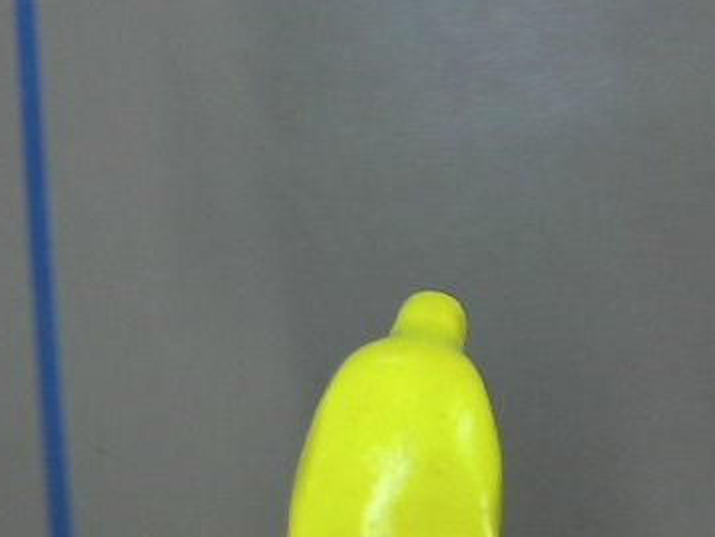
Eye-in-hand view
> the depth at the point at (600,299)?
It's roughly 33.7 centimeters from the lens.
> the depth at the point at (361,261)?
It's roughly 35.5 centimeters from the lens.
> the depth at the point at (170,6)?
It's roughly 38.9 centimeters from the lens.
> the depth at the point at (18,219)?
It's roughly 38.6 centimeters from the lens.
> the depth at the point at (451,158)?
It's roughly 35.5 centimeters from the lens.
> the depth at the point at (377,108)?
It's roughly 36.4 centimeters from the lens.
